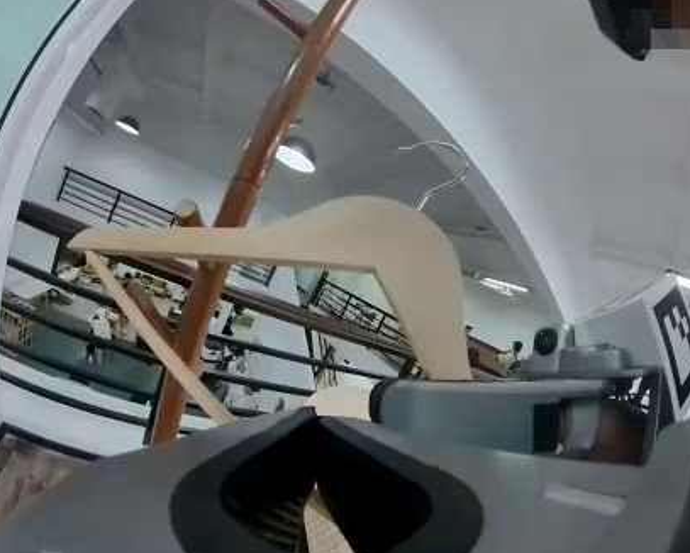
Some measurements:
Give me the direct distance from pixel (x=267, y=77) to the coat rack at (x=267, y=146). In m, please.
4.474

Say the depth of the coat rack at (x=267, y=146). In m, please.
0.239

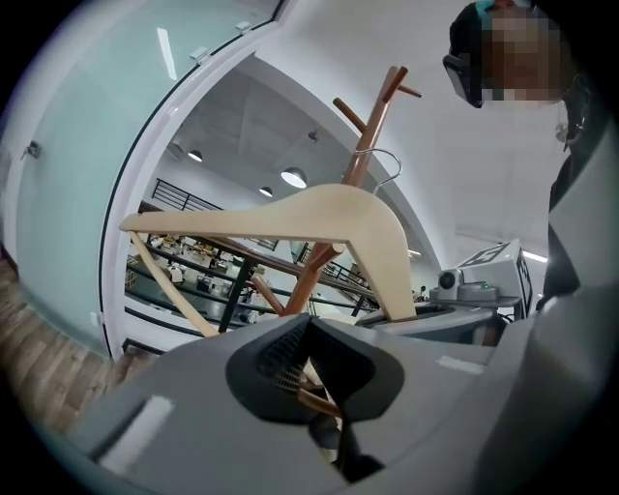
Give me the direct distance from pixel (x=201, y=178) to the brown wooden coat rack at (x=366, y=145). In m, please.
7.646

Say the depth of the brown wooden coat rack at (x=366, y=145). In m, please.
0.232

